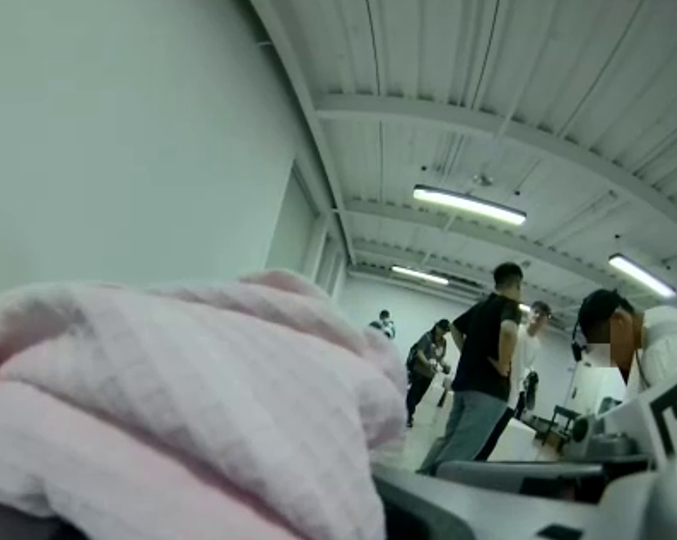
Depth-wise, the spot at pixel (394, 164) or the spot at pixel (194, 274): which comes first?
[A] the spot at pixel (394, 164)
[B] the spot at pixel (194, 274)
B
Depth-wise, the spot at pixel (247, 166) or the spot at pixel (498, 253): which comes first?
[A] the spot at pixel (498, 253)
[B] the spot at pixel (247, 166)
B
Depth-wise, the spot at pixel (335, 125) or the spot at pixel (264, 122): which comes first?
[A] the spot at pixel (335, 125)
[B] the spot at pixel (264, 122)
B
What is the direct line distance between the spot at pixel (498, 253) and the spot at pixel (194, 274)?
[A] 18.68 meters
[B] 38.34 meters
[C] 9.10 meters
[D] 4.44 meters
D
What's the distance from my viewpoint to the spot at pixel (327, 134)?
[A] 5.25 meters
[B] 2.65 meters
B
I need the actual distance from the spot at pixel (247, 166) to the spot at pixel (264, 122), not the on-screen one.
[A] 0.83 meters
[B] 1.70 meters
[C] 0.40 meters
C
